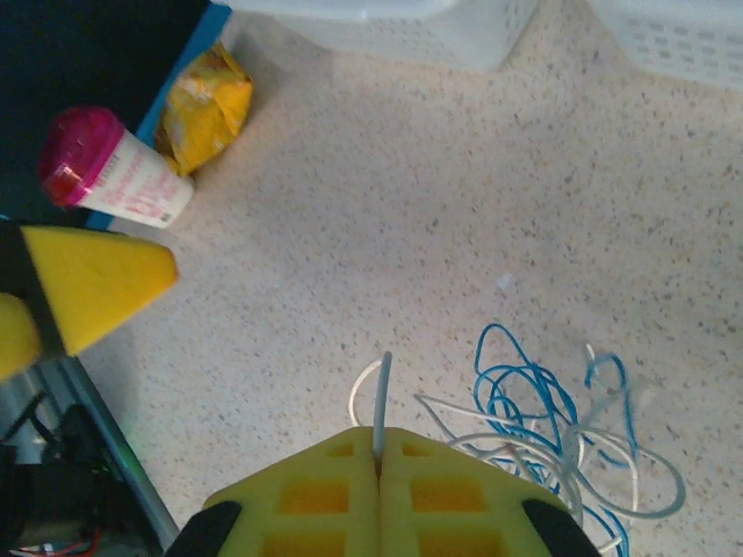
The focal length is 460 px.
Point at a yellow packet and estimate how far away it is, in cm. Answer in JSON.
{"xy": [207, 105], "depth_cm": 41.9}
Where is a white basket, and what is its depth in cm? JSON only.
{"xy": [690, 40], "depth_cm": 19.7}
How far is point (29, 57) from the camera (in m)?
0.481
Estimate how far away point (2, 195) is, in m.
0.518
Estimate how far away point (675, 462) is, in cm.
20.4
